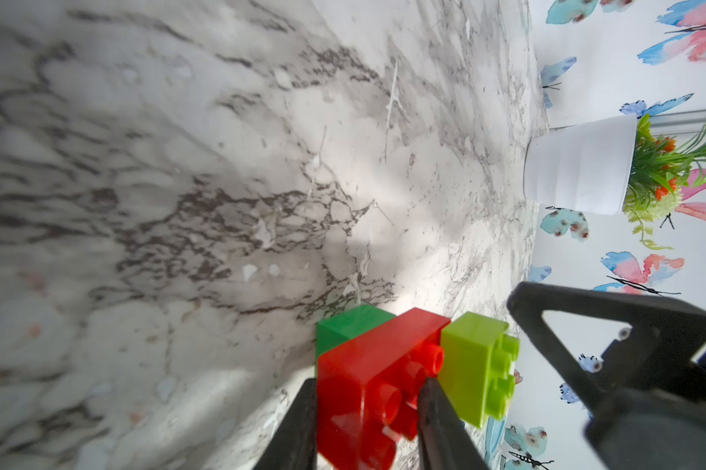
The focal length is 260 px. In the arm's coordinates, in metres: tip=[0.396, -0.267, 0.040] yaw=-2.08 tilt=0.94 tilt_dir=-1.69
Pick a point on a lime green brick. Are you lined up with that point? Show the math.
Lime green brick: pixel (476, 379)
Where the gripper would land, going straight down: (313, 360)
Gap right in the image ≈ 0.021 m
Gap up in the image ≈ 0.006 m, ignoring height (the point only appears below the landing spot because of the viewpoint)
Image right, in the arm's axes = (cos(yaw), sin(yaw)) = (cos(-2.08), sin(-2.08)) = (-0.487, -0.873)
Image up, in the arm's axes = (-sin(yaw), cos(yaw)) = (0.873, -0.487)
Move = gap right × image right + gap up × image up = 0.021 × (-0.487, -0.873) + 0.006 × (0.873, -0.487) = (-0.005, -0.021) m
Goal = tip + move = (0.396, -0.267) + (-0.005, -0.021) = (0.391, -0.288) m
Distance to move = √((-0.005)² + (-0.021)²) = 0.022 m
Lined up (within 0.02 m)? 0.022 ≥ 0.02, so no
